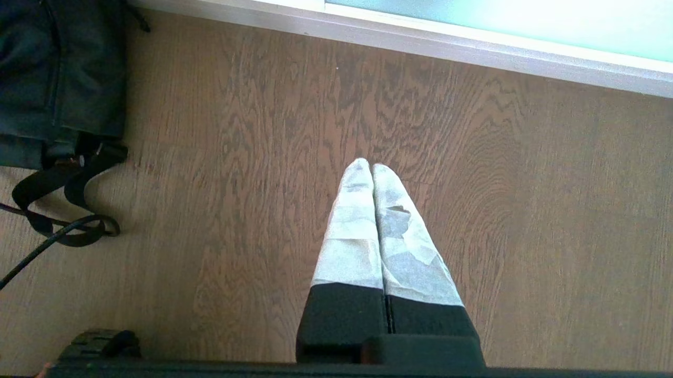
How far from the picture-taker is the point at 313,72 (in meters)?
0.589

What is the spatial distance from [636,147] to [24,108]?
3.374 feet

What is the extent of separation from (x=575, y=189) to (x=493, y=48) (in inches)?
11.75

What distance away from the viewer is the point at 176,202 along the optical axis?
581 millimetres

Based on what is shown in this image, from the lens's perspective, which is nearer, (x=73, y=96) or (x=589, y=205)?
(x=73, y=96)

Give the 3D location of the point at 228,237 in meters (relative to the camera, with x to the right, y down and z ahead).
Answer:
(-0.192, 0.081, 0.585)

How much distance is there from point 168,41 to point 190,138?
172 millimetres

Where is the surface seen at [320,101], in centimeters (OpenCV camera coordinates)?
(-3.3, -15.7, 59.0)

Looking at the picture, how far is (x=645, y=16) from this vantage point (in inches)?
16.11

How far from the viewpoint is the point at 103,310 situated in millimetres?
575

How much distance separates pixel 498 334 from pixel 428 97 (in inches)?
17.37

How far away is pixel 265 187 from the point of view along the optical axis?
0.588 meters

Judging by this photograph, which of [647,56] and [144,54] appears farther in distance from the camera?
[144,54]

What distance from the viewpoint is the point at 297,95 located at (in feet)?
1.931

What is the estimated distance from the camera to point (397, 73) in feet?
1.948

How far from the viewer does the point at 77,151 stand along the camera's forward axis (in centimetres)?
53.6

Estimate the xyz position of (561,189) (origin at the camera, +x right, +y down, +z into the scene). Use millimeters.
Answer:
(402, -3, 608)

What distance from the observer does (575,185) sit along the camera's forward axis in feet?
1.996

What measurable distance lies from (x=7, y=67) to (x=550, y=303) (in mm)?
966

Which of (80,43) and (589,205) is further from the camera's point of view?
(589,205)

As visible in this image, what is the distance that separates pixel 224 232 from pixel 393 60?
1.384ft
